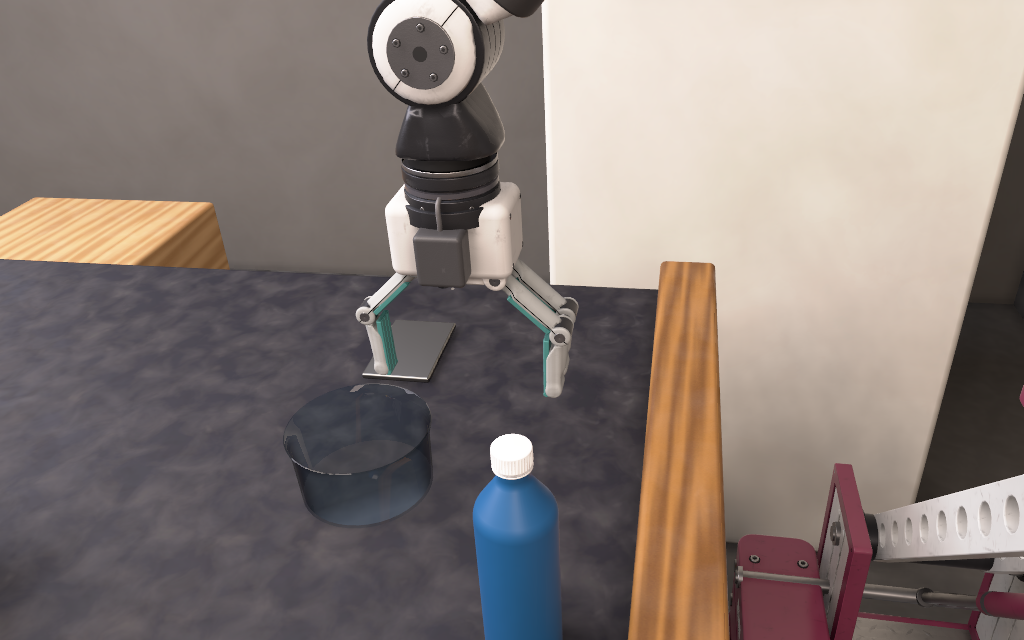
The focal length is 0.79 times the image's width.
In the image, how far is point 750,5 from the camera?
126.3 cm

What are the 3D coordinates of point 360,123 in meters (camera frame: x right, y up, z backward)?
(-0.515, 0.668, -2.781)

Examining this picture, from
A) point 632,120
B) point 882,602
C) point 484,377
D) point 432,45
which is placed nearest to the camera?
point 432,45

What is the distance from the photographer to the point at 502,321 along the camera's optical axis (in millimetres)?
1158

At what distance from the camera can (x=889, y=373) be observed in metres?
1.54

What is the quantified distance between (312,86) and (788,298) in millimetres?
1870

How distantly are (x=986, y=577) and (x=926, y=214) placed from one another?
1.929 feet

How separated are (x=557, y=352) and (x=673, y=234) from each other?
0.96 meters

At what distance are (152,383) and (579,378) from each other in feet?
1.82

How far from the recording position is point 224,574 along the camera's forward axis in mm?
777

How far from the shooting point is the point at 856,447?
163.5 centimetres

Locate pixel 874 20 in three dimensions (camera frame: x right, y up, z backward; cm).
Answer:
(55.0, 45.4, -124.0)

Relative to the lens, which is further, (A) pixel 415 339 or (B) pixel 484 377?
(A) pixel 415 339

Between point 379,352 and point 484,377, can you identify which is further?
point 484,377

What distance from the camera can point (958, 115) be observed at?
1286 mm

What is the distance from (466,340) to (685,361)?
0.30m

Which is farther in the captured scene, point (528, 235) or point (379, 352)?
point (528, 235)

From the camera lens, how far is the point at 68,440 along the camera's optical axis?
3.183 feet

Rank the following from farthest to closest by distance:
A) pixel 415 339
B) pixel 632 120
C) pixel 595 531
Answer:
pixel 632 120 > pixel 415 339 > pixel 595 531

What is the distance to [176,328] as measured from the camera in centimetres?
118.8

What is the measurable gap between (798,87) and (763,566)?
2.490ft

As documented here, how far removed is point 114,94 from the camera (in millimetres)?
2905

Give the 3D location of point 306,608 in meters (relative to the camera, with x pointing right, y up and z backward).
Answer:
(-0.185, -0.260, -0.737)
